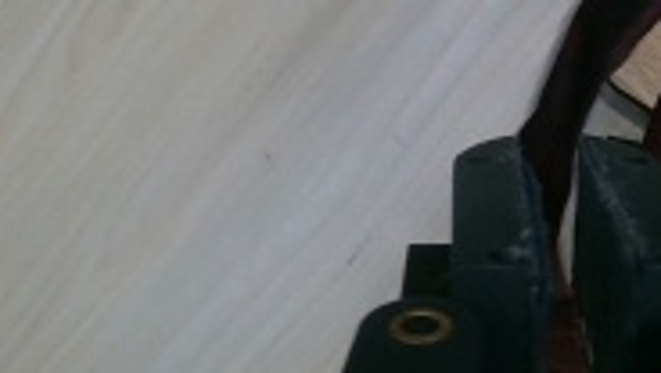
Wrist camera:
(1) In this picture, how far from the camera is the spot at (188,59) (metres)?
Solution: I'd say 0.330 metres.
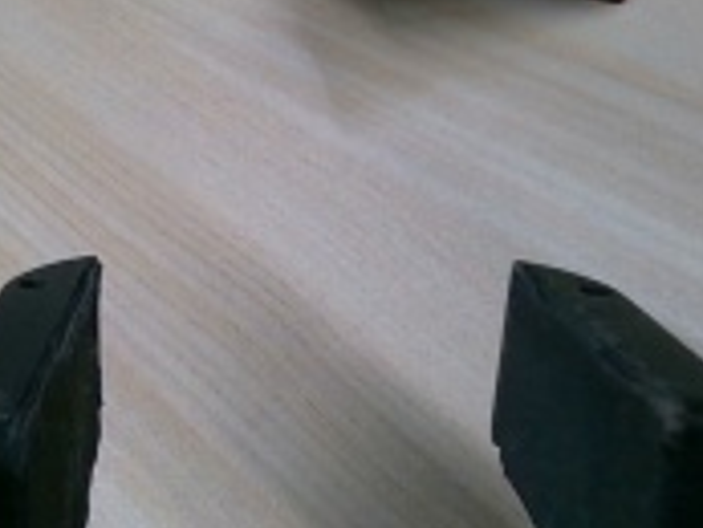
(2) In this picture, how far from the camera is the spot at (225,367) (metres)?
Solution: I'd say 0.146 metres.
